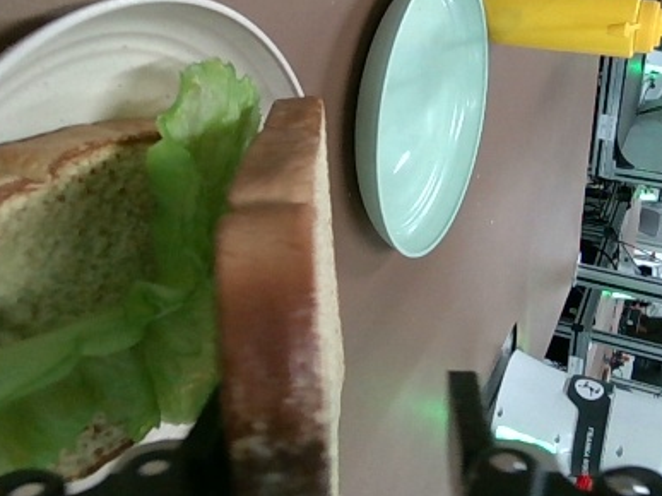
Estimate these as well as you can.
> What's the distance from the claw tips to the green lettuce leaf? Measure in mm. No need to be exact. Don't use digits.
eighty-three millimetres
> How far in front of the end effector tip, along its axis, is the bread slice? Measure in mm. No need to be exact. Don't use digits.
eighteen millimetres
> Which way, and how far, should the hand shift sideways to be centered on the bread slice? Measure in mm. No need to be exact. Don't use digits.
left: ninety-two millimetres
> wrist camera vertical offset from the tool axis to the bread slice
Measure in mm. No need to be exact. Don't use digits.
up: thirty-nine millimetres
